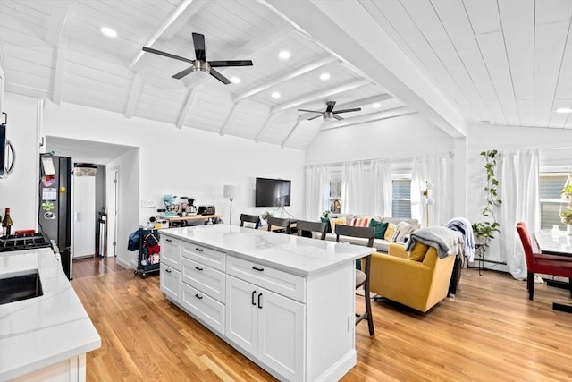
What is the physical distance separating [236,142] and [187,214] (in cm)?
208

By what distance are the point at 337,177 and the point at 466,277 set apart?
369 centimetres

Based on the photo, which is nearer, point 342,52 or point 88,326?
point 88,326

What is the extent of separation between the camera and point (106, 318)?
3.06 metres

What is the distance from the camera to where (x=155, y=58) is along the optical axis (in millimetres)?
3824

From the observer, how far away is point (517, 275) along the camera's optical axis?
4.59 meters

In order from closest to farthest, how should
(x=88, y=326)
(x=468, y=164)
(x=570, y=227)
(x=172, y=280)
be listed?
(x=88, y=326) → (x=172, y=280) → (x=570, y=227) → (x=468, y=164)

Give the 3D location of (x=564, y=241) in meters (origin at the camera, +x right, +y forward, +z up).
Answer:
(3.55, 3.55, -0.64)

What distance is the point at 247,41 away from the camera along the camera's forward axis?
3518mm

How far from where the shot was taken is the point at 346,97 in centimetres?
536

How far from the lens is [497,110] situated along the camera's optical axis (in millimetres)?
3863

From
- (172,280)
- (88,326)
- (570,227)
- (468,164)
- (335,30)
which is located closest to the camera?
(88,326)

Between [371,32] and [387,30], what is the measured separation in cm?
17

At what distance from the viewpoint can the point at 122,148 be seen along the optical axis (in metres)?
5.11

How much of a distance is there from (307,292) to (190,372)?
3.96 feet

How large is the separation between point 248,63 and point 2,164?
2320mm

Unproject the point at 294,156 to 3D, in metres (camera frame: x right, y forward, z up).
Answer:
(0.24, 7.84, 0.98)

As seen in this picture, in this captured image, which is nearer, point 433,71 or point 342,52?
point 342,52

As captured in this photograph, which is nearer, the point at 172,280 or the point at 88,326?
the point at 88,326

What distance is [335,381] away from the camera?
6.63 feet

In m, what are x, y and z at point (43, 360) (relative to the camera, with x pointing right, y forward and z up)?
(-0.64, 0.73, -0.44)

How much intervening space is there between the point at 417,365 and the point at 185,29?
411 centimetres

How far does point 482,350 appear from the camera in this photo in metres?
2.48
